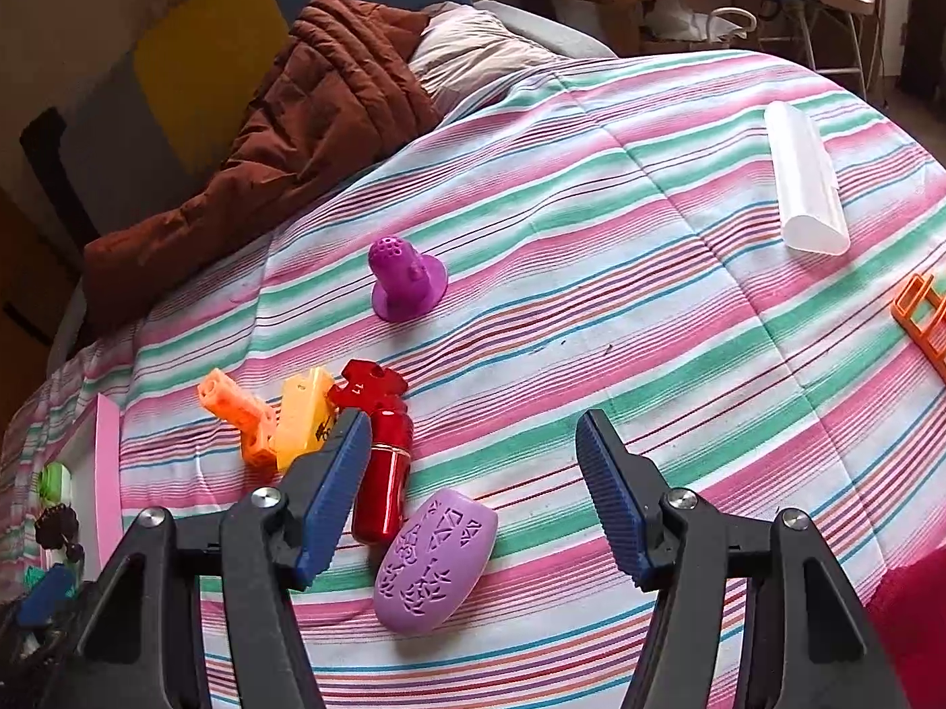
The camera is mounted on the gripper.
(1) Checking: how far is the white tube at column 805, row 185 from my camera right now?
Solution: Roughly 20 cm
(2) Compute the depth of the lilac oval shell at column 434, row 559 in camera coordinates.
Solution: Roughly 15 cm
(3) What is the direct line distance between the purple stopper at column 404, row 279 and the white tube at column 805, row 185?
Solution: Roughly 27 cm
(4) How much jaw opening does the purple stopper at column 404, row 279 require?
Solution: Roughly 5 cm
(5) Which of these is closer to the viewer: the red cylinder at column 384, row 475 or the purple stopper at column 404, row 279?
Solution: The red cylinder
